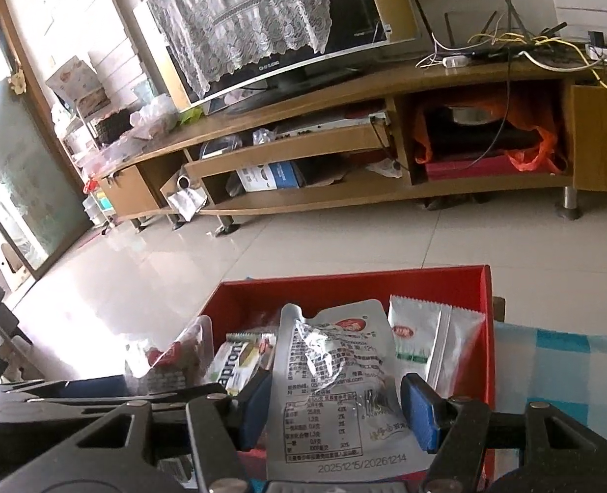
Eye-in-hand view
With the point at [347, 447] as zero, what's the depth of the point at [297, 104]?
~0.768 m.
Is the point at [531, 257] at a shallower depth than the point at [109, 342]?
Yes.
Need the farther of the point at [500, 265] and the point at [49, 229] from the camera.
The point at [49, 229].
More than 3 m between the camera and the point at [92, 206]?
No.
